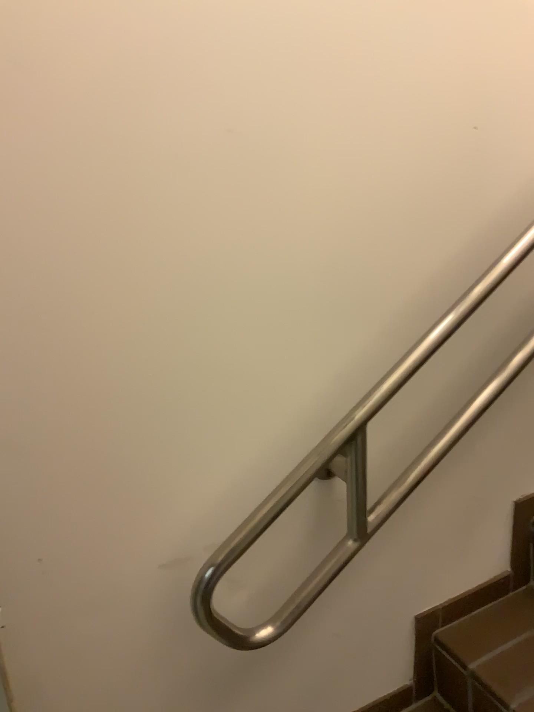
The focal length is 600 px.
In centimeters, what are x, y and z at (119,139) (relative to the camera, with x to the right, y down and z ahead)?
(-18, -26, 75)

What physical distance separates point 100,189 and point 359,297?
444 mm

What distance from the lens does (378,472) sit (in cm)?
110

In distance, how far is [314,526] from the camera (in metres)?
1.06

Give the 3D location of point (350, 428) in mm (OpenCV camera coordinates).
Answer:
(132, 125, 930)

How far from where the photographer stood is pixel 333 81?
861mm

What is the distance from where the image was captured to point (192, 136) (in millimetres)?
786

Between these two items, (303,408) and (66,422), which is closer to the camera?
(66,422)

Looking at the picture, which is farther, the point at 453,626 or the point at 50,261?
the point at 453,626

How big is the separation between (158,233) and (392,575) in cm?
82

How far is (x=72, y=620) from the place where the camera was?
0.88 metres

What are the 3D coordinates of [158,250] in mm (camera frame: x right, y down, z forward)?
(-145, -132, 803)

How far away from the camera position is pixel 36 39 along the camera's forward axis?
26.7 inches

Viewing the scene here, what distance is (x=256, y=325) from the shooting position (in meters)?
0.90

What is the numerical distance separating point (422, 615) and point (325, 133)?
989 mm

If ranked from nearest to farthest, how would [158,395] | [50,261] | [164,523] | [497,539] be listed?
[50,261], [158,395], [164,523], [497,539]

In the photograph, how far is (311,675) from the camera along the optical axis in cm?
115

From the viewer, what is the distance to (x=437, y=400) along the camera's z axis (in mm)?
1126

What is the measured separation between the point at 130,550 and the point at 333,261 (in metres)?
0.54

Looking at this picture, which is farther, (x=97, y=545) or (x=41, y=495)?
(x=97, y=545)

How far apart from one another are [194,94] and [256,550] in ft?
2.35

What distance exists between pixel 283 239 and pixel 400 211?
22 cm

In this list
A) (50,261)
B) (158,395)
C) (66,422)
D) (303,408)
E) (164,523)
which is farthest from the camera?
(303,408)
